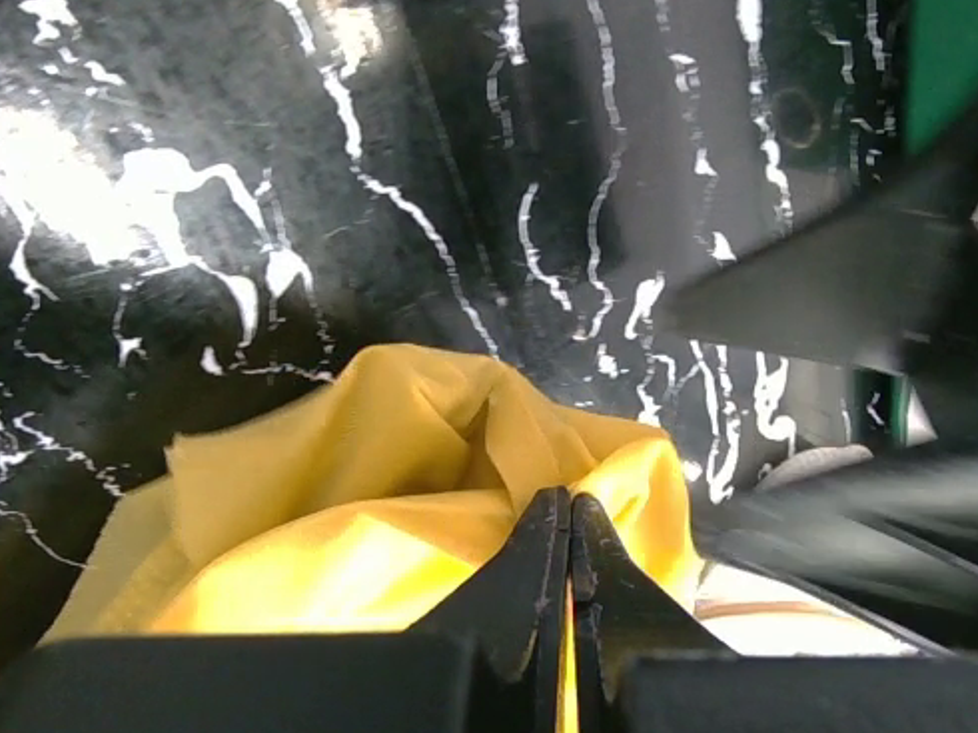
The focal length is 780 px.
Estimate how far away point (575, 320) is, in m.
0.237
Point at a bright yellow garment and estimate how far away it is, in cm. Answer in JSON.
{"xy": [334, 514], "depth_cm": 14.1}
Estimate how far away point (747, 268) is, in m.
0.215
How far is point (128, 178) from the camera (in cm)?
14.0
